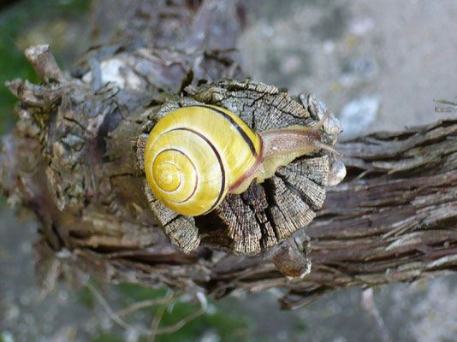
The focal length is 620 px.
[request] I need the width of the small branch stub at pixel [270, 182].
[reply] approximately 3 cm
